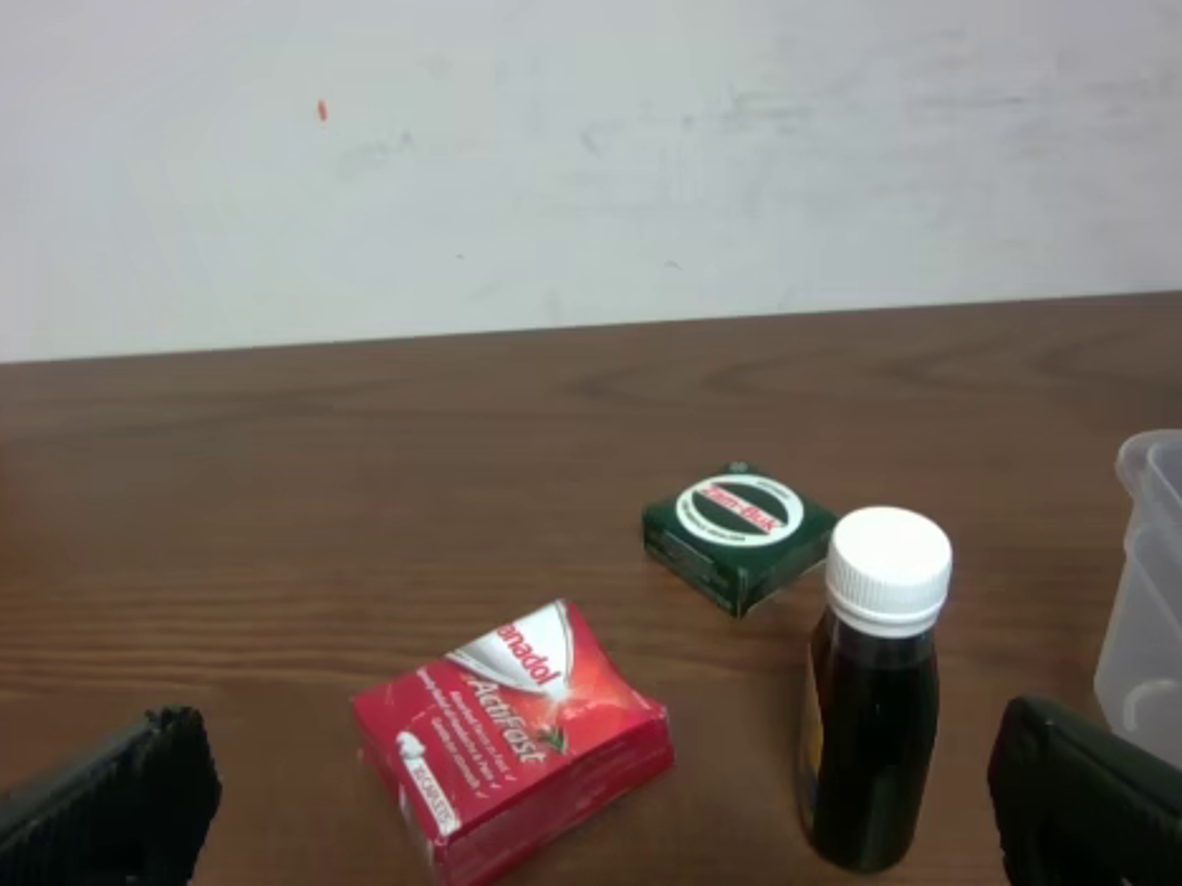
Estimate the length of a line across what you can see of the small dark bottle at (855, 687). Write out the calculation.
Actual size ≈ 3.4 cm
Edge pixels: (807, 683), (938, 696)
Size in the image = √((938 − 807)² + (696 − 683)²) = 132 px
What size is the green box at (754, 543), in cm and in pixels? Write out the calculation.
Actual size ≈ 6.4 cm
Edge pixels: (684, 490), (797, 575)
Size in the image = √((797 − 684)² + (575 − 490)²) = 141 px
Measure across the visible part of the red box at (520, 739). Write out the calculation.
Actual size ≈ 8.1 cm
Edge pixels: (400, 801), (627, 685)
Size in the image = √((627 − 400)² + (801 − 685)²) = 255 px
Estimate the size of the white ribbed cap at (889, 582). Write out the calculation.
Actual size ≈ 3.4 cm
Edge pixels: (889, 508), (889, 637)
Size in the image = 637 − 508 = 129 px
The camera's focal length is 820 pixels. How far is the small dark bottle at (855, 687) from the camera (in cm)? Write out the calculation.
Depth = focal length × actual size ÷ size in the image = 820 × 3.4 ÷ 132 = 21.1 cm
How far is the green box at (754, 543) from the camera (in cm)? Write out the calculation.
Depth = focal length × actual size ÷ size in the image = 820 × 6.4 ÷ 141 = 37.2 cm
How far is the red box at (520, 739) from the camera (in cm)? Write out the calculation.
Depth = focal length × actual size ÷ size in the image = 820 × 8.1 ÷ 255 = 26.0 cm
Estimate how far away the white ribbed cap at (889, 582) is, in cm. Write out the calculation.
Depth = focal length × actual size ÷ size in the image = 820 × 3.4 ÷ 129 = 21.6 cm
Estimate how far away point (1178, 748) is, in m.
0.25
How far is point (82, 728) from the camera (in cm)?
32.8
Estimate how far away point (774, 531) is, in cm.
35.3
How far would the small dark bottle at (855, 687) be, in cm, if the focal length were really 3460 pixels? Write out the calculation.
Depth = focal length × actual size ÷ size in the image = 3460 × 3.4 ÷ 132 = 89.1 cm
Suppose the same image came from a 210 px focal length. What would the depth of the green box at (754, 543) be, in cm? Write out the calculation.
Depth = focal length × actual size ÷ size in the image = 210 × 6.4 ÷ 141 = 9.5 cm
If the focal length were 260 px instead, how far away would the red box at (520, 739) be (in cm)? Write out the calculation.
Depth = focal length × actual size ÷ size in the image = 260 × 8.1 ÷ 255 = 8.3 cm
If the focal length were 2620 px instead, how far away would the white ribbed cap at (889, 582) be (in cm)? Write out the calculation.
Depth = focal length × actual size ÷ size in the image = 2620 × 3.4 ÷ 129 = 69.1 cm
